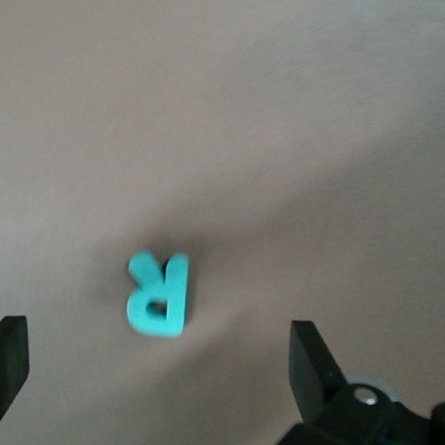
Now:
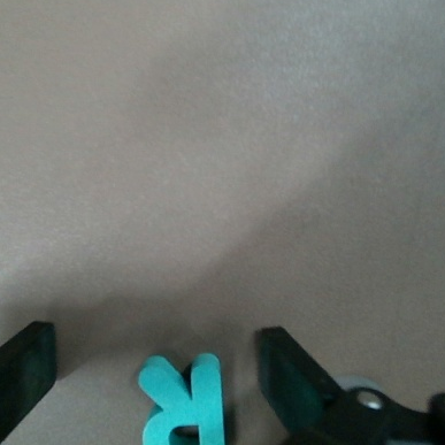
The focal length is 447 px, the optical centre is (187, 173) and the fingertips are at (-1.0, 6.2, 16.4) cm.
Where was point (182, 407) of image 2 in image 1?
[157, 289]
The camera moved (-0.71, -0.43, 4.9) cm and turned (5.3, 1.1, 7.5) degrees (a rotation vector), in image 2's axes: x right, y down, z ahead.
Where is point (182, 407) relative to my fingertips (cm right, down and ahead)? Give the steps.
Match in image 1: (157, 289)
Lens distortion: small
Corrected for the turn = (157, 289) rotated by (-5.3, -1.1, -7.5) degrees = (166, 338)
Shift in y = 338 - 407 = -69 px
Pixels from centre = 338 - 173 = 165 px
Depth = (focal length * move down - pixels from centre * move ahead) / shift = (447 * (-0.43) - 165 * 4.9) / (-69) = (-192.21 - 808.5) / (-69) = -1000.71 / (-69) = 14.5 cm
Right of the camera = (x - centre x) * depth / focal length = (182 - 187) * 14.5 / 447 = -0.2 cm
Down from the camera = (y - centre y) * depth / focal length = (407 - 173) * 14.5 / 447 = 7.6 cm
Offset = (right, down, depth) - fingertips = (-0.2, 7.6, 14.5) - (-1.0, 6.2, 16.4) = (0.8, 1.4, -1.9) cm
Between the fingers? maybe
